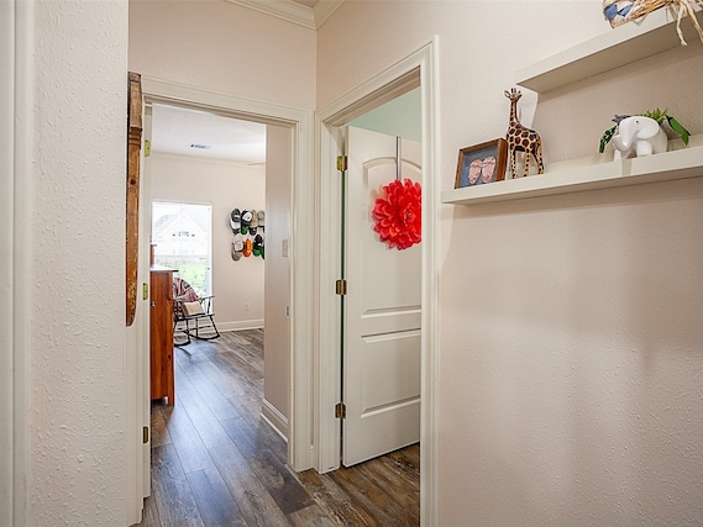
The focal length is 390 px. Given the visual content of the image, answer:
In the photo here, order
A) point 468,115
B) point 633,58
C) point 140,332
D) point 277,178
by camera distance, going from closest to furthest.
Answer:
point 633,58 < point 468,115 < point 140,332 < point 277,178

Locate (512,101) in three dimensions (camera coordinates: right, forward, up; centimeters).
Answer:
(46, 114, 47)

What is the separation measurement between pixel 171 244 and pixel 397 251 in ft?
15.2

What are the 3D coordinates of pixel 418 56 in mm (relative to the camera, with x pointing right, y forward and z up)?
(262, 1560, 819)

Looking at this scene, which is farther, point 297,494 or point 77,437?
point 297,494

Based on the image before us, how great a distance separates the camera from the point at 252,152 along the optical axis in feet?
18.3

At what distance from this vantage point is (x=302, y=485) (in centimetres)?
215

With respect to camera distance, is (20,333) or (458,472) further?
(458,472)

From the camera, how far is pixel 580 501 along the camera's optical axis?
106 cm

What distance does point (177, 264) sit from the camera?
19.9 feet

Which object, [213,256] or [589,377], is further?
[213,256]

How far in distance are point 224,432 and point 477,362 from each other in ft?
7.02

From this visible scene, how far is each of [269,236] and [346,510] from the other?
179 cm

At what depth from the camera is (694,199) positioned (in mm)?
863

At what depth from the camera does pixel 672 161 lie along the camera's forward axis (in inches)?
31.1

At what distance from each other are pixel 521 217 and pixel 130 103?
1.06m

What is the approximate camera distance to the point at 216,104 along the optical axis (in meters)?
1.99

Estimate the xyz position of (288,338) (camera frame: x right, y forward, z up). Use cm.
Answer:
(-40, 245, -47)

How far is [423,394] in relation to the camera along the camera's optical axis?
152 centimetres

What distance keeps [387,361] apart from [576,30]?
192cm

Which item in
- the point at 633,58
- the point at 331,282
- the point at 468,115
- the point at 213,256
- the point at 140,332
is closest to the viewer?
the point at 633,58

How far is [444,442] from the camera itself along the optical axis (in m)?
1.45

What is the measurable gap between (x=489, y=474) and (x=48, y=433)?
4.03 ft
